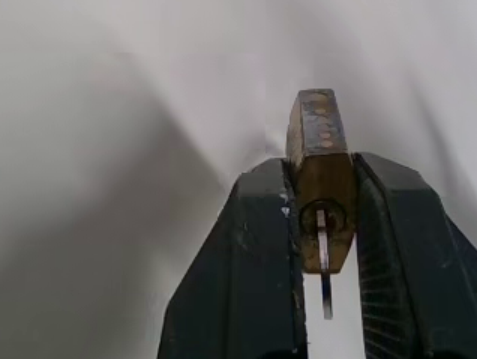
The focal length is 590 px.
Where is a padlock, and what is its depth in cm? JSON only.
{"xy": [321, 156], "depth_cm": 9.6}
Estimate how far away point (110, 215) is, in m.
0.091
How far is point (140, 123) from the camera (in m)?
0.104
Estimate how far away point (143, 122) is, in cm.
10.5
